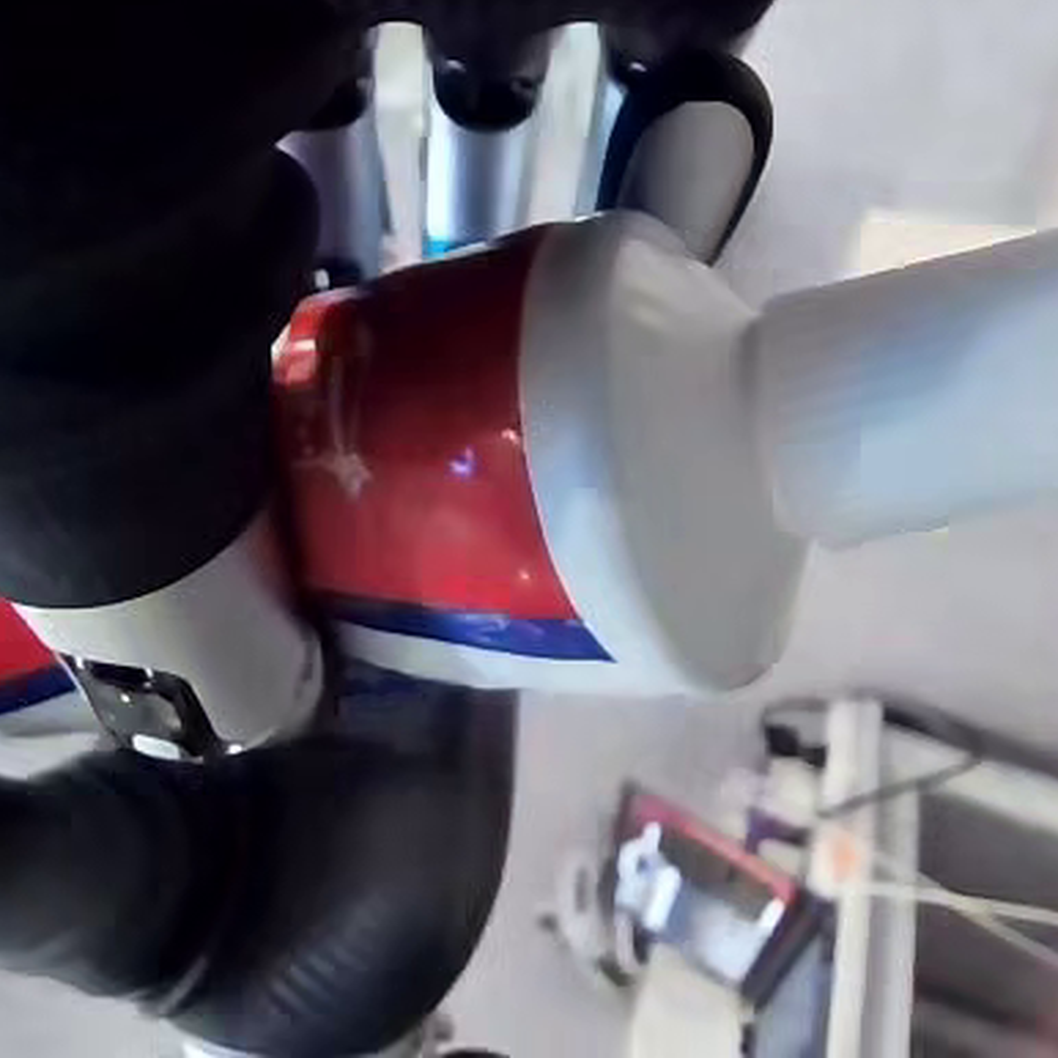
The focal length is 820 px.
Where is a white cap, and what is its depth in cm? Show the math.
Position in the image: (933, 393)
Opposite edges: (986, 250), (1038, 494)
Size in the image = sqrt((1038 - 986)^2 + (494 - 250)^2) = 249 px
Real size: about 2.4 cm
Depth = focal length * real size / size in the image = 820 * 2.4 / 249 = 7.9 cm
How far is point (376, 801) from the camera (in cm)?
10.8
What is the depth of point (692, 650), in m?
0.080
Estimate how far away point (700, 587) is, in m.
0.080
